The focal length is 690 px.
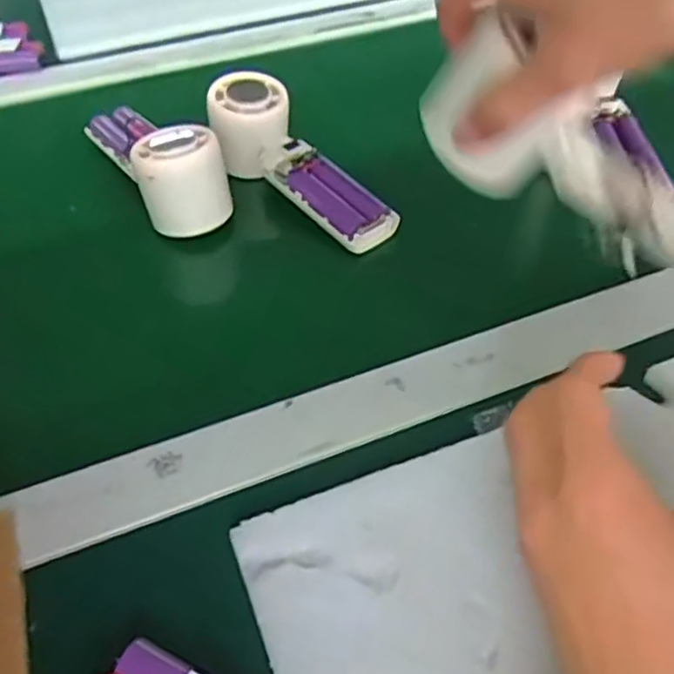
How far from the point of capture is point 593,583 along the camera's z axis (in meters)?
0.218

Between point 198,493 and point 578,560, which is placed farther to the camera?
point 198,493

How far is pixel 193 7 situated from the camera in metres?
0.694

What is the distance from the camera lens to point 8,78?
1.947 ft

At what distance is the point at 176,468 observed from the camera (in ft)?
1.087

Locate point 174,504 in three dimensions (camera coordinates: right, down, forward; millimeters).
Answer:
(-75, 78, 320)

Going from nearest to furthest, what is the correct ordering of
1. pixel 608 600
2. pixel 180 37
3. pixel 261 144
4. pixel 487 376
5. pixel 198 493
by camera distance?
pixel 608 600, pixel 198 493, pixel 487 376, pixel 261 144, pixel 180 37

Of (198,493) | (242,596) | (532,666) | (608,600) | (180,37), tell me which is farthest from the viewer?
(180,37)

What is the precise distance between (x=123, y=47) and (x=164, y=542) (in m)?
0.504

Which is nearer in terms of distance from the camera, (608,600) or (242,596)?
(608,600)

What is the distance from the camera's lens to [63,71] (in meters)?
0.605

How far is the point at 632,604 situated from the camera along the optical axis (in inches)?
8.24

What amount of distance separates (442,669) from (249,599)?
80 millimetres

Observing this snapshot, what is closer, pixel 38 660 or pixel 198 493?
pixel 38 660

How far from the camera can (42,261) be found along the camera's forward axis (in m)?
0.476

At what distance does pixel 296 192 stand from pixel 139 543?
0.811 ft

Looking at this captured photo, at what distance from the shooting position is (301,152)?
0.470m

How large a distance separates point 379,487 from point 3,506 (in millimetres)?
174

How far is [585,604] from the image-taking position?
0.218m

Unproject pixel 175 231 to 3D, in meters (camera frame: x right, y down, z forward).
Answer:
(-0.104, -0.068, 0.443)

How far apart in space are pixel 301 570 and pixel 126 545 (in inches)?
3.26

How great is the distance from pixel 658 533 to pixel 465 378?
0.525 ft

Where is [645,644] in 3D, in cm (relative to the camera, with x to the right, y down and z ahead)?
(9.1, 9.1, 20.4)
